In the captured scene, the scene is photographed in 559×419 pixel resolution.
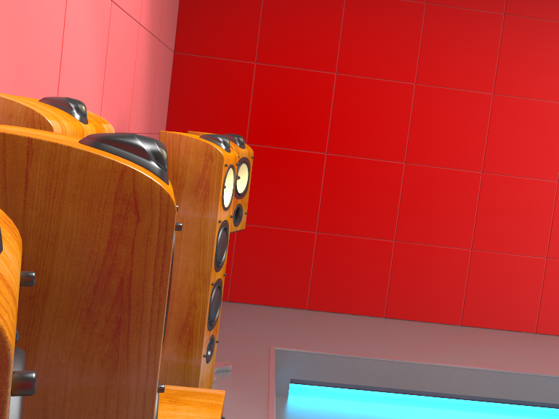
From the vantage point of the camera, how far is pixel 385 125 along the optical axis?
3985 mm

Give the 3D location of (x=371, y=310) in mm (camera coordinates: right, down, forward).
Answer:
(590, 645, 4115)

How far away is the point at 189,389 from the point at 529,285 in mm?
2974

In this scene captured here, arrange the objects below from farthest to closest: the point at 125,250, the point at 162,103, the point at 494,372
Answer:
1. the point at 162,103
2. the point at 494,372
3. the point at 125,250

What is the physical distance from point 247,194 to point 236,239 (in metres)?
1.23

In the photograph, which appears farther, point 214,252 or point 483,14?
point 483,14

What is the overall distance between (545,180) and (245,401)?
2.50 m

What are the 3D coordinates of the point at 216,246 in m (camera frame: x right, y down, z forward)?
(-0.21, 0.12, 2.20)

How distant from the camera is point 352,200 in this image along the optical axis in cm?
404

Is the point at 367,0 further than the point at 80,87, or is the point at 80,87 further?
the point at 367,0

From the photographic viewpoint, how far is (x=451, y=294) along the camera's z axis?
411cm

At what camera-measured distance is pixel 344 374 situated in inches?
131

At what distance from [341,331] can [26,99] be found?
2.63 m

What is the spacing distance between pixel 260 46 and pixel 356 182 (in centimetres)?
103

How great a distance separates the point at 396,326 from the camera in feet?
13.0

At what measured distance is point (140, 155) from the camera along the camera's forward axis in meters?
0.78

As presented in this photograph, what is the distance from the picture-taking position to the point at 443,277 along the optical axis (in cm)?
409

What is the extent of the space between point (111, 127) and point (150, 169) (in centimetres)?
105

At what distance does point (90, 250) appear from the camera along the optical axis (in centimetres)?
71

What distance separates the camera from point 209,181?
7.07 feet

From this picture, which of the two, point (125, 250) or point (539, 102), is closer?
point (125, 250)

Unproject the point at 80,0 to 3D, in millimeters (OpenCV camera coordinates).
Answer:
(-635, -669, 2074)

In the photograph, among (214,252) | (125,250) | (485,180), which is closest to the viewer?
(125,250)
